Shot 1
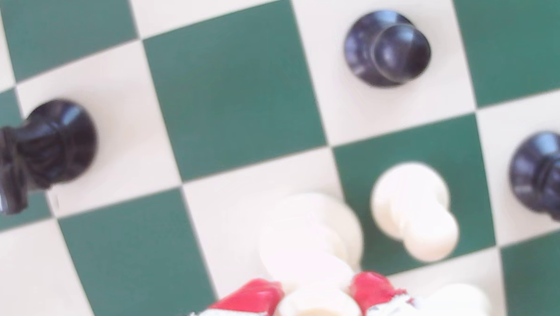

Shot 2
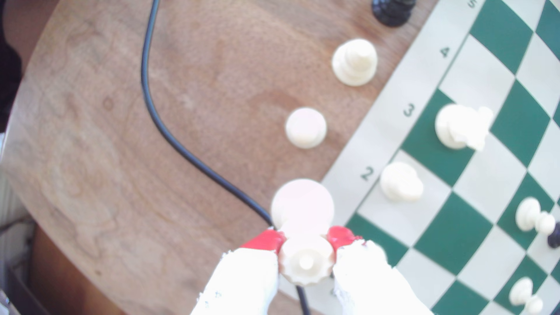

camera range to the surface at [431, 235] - 0.173m
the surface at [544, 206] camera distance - 0.165m
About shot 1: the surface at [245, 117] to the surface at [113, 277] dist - 0.056m
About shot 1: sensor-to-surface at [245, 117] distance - 0.140m
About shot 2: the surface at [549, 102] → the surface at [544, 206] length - 0.063m
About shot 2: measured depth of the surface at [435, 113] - 0.164m
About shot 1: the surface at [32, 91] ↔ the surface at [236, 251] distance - 0.069m
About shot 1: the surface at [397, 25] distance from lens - 0.109m
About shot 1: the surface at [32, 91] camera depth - 0.139m
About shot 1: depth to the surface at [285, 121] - 0.140m
